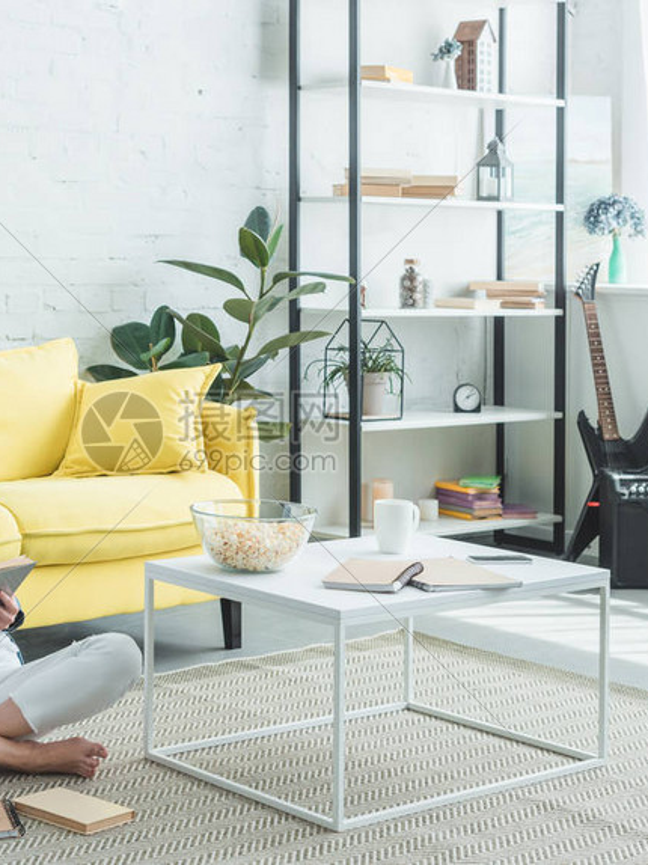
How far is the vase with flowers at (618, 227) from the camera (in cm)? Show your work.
Edge pixels: (613, 193), (613, 283)
Physical size parallel to the image plane ≈ 30.8 cm
Size in pixels = 283 − 193 = 90 px
Focal length ≈ 1420 px
Distance from the camera = focal length × physical size ÷ size in pixels = 1420 × 30.8 ÷ 90 = 486.0 cm
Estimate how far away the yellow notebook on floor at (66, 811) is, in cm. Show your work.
Edge pixels: (20, 796), (122, 825)
Physical size parallel to the image plane ≈ 17.5 cm
Size in pixels = √((122 − 20)² + (825 − 796)²) = 106 px
Distance from the camera = focal length × physical size ÷ size in pixels = 1420 × 17.5 ÷ 106 = 234.4 cm
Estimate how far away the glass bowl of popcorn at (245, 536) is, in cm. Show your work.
Edge pixels: (191, 515), (316, 515)
Physical size parallel to the image plane ≈ 22.3 cm
Size in pixels = 316 − 191 = 125 px
Distance from the camera = focal length × physical size ÷ size in pixels = 1420 × 22.3 ÷ 125 = 253.3 cm
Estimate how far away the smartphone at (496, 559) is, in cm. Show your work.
Edge pixels: (468, 558), (533, 558)
Physical size parallel to the image plane ≈ 12.3 cm
Size in pixels = 533 − 468 = 65 px
Distance from the camera = focal length × physical size ÷ size in pixels = 1420 × 12.3 ÷ 65 = 268.7 cm
